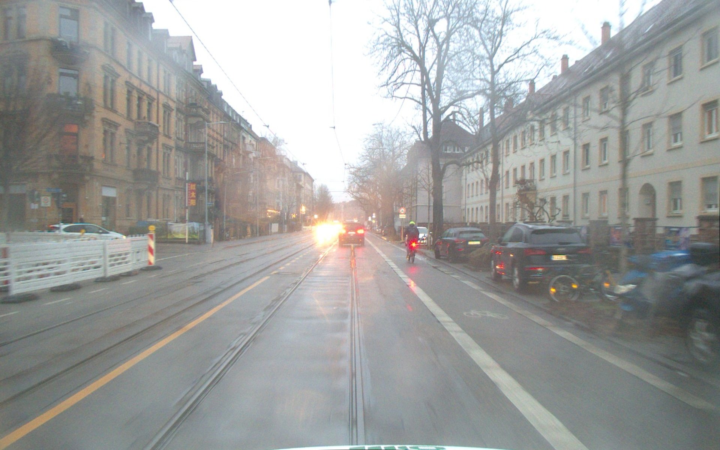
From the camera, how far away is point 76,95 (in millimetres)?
44862

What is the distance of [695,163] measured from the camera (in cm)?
2658

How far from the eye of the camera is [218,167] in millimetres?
72961

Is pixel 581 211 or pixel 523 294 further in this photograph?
pixel 581 211

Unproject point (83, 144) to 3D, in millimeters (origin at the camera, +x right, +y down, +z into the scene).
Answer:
(-18303, -4765, 39277)

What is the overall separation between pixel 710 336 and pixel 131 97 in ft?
153

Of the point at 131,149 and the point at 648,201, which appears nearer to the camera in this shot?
the point at 648,201

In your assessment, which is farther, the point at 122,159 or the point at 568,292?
the point at 122,159

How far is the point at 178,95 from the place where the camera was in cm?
5869

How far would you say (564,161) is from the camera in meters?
43.1

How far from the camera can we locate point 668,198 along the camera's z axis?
28824 mm

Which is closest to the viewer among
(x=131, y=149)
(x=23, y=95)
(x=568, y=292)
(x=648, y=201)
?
(x=568, y=292)

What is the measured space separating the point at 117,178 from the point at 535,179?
32399mm

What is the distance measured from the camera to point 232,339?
8.31 meters

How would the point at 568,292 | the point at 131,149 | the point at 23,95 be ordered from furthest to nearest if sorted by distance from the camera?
the point at 131,149
the point at 23,95
the point at 568,292

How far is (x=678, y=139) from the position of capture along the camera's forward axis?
1124 inches

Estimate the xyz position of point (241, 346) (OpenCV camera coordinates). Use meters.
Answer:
(-1.62, 1.56, 7.90)

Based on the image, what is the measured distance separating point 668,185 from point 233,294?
23596 millimetres

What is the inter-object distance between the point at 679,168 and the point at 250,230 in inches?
1819

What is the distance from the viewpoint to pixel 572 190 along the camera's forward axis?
41.6 meters

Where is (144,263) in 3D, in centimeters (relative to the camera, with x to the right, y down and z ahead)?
(-731, 131, 2004)

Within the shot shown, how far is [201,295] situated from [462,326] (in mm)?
6037

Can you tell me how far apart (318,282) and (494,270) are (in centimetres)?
553
